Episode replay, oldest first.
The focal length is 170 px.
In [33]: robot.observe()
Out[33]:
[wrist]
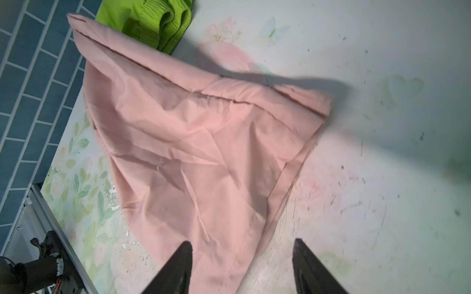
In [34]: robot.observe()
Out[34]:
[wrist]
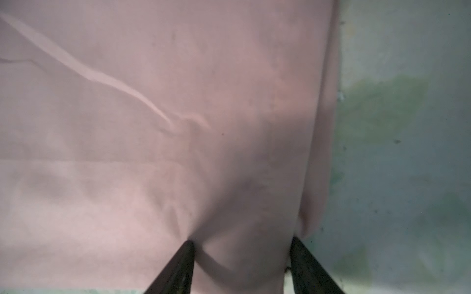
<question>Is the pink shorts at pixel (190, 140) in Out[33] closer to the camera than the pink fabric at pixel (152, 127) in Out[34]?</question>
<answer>no</answer>
